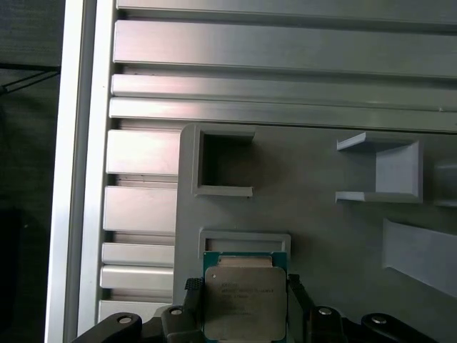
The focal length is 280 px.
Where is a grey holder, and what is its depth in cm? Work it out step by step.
Location: (397, 167)
Edges: (379, 201), (380, 137)
Apparent span = √((380 − 379)² + (201 − 137)²) = 64 px
Physical span ≈ 3.6 cm
Distance = focal length × physical span ÷ apparent span = 280 × 3.6 ÷ 64 = 15.8 cm
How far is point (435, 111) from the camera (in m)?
0.200
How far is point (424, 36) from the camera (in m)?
0.202
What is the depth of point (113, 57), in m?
0.201
